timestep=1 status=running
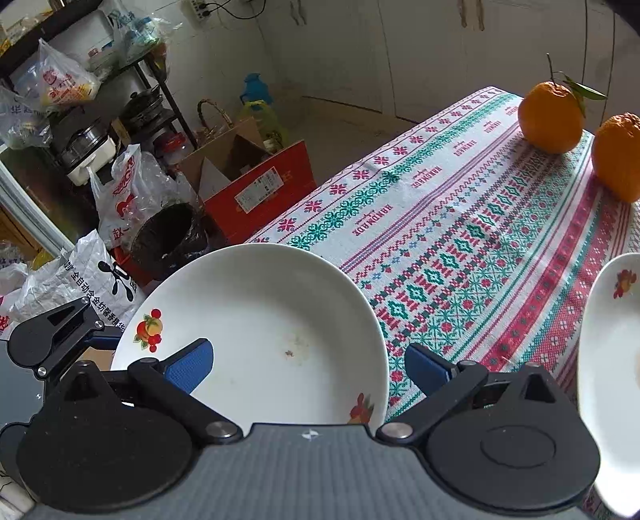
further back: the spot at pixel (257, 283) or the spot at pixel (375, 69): The spot at pixel (375, 69).
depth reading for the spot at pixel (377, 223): 23 cm.
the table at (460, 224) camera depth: 21 cm.
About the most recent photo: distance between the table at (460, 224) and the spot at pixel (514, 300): 7 cm.
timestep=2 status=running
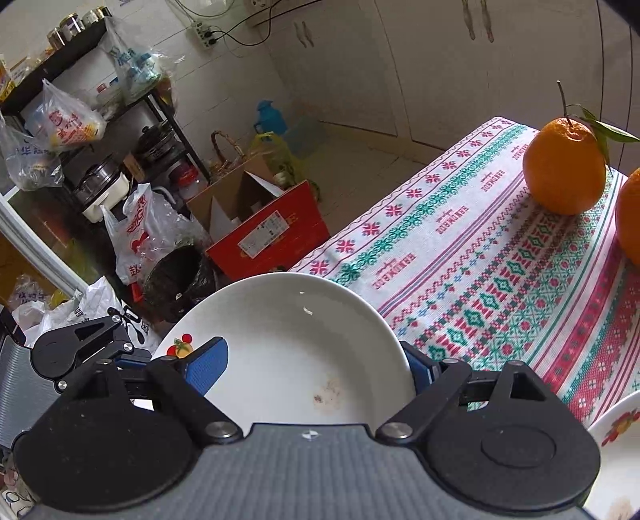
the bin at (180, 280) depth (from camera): 93 cm.
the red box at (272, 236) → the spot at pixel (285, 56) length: 117 cm.
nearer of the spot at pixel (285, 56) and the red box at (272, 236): The red box at (272, 236).
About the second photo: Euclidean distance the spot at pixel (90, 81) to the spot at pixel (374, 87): 132 cm.
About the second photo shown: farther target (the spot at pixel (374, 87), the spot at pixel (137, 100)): The spot at pixel (374, 87).
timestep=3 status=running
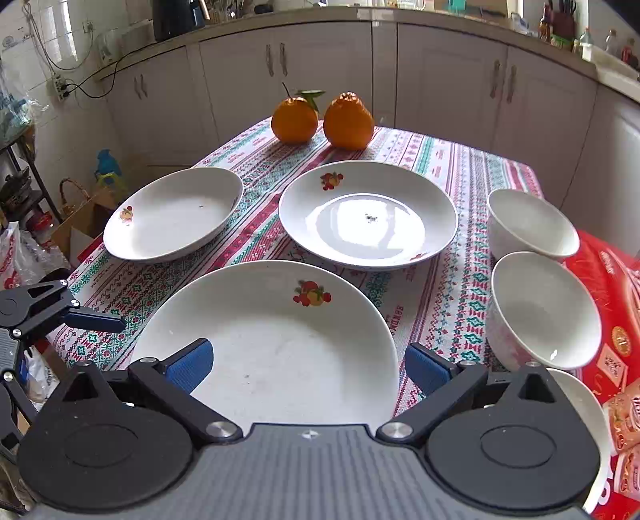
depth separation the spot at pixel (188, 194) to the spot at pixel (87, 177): 99 cm.
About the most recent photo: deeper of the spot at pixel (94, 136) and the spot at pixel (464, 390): The spot at pixel (94, 136).
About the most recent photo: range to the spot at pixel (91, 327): 19 cm.
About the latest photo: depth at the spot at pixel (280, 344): 22 cm.
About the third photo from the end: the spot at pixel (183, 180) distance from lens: 96 cm.
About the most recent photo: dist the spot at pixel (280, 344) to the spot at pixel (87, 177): 187 cm.
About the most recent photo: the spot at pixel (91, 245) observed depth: 68 cm.
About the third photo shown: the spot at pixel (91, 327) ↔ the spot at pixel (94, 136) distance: 183 cm.
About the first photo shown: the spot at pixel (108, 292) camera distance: 63 cm.
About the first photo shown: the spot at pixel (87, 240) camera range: 57 cm.
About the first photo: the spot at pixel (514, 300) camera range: 16 cm.
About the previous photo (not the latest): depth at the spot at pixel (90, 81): 89 cm.
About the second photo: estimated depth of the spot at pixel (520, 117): 64 cm.
